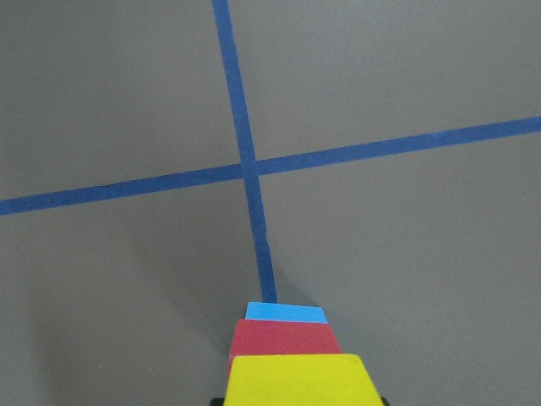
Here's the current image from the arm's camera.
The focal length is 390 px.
Operator: how far away is the point at x=282, y=392 from the point at x=73, y=304
(in millimeters) Roughly is fine. Tell me briefly.
Robot: 190 millimeters or so.
Operator: Work out how much farther the point at x=525, y=106 lies from the camera than the point at x=282, y=392 does. (in millimeters) Roughly is fine. Tell me briefly.
Robot: It's 122 millimeters deeper.
Operator: camera to the point at x=73, y=304 distance pls
(in millimeters) Roughly is fine. Tell me briefly.
Robot: I'd estimate 267 millimeters.
Operator: How far back from the lens is the point at x=170, y=136 (millimeters)? Roughly is fine. Tell me briefly.
Robot: The camera is 261 millimeters from the point at x=170, y=136.
Operator: What's the distance from my viewpoint to the point at x=102, y=109 (millimeters)? Roughly is fine. Tell me briefly.
Robot: Somewhere near 261 millimeters.
Operator: The point at x=75, y=172 is how far from the point at x=102, y=109 (millimeters)? Roughly is fine. Tell me briefly.
Robot: Close to 46 millimeters.
Operator: Range to the point at x=134, y=331 (millimeters)? Roughly is fine. Tell me briefly.
Robot: It's about 267 millimeters away.
Operator: Estimate, in the real 3D scene, the distance from the point at x=170, y=136 to the point at x=525, y=106. (in millimeters) Roughly is fine. Tell me briefly.
Robot: It's about 236 millimeters.
